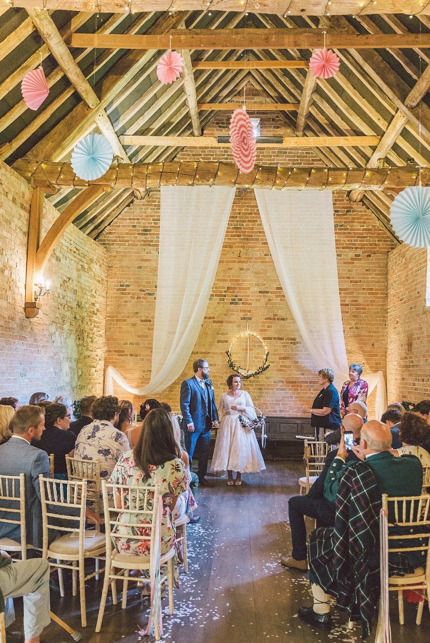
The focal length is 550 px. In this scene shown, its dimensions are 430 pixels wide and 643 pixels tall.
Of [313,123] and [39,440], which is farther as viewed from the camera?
[313,123]

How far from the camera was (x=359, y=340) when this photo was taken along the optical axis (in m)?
9.28

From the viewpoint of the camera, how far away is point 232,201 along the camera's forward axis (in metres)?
7.06

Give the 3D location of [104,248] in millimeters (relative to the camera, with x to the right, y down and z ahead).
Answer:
(-1892, -1251, 9466)

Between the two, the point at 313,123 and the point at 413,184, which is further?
the point at 313,123

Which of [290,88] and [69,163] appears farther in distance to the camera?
[290,88]

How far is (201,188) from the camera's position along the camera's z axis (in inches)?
269

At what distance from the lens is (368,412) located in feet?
30.6

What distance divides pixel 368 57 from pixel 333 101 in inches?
59.1

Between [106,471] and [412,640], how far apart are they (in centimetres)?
210

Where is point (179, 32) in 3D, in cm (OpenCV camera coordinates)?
(-36, -301, 571)

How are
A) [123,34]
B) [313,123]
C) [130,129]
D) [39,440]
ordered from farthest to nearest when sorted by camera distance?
[313,123], [130,129], [123,34], [39,440]

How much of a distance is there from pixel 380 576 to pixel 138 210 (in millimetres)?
7810

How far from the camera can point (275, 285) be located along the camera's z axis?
9.45m

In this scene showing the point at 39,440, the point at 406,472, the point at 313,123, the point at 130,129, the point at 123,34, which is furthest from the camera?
the point at 313,123

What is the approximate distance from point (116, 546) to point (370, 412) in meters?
6.84

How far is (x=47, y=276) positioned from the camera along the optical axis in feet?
22.6

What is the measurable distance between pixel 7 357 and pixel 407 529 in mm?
4211

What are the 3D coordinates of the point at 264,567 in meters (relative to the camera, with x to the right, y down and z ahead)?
(0.36, 1.82, 4.06)

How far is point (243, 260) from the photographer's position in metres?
9.54

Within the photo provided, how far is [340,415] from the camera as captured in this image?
276 inches

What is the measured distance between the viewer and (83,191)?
257 inches

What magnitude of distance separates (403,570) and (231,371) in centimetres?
641
